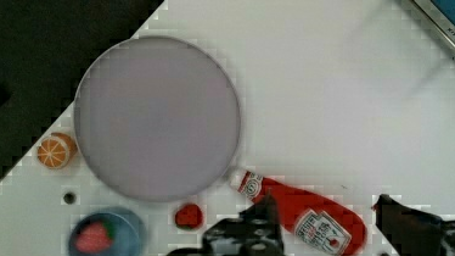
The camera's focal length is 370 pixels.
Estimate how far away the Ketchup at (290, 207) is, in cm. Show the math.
True span ≈ 21.5 cm
Edge pixels: (231, 178), (363, 244)
Span in the image = √((363 - 231)² + (244 - 178)²) = 148 px
Distance = focal length × true span / span in the image = 370 × 21.5 / 148 = 53.8 cm
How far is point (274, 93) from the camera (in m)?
0.580
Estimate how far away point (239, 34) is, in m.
0.577
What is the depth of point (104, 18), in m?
1.250
